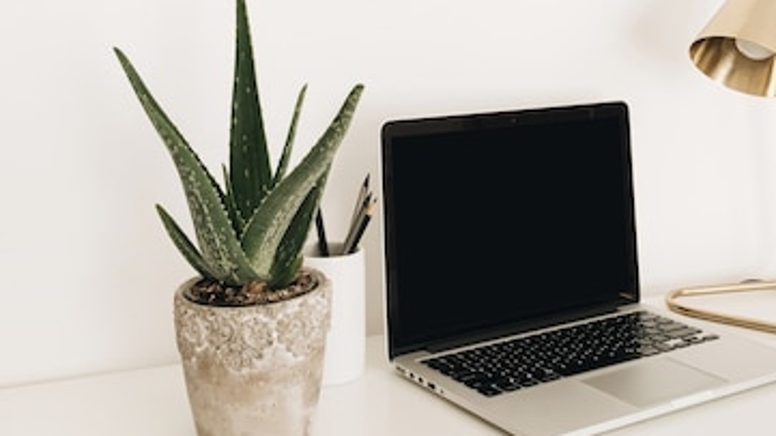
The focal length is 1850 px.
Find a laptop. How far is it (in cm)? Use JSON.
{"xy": [538, 278], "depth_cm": 159.5}
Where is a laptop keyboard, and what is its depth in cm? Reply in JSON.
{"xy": [566, 351], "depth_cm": 152.4}
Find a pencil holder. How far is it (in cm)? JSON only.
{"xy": [342, 312], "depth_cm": 149.4}
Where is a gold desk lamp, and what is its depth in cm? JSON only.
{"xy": [766, 71], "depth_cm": 172.5}
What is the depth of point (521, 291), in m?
1.583
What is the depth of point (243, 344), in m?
1.342
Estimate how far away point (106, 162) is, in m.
1.517
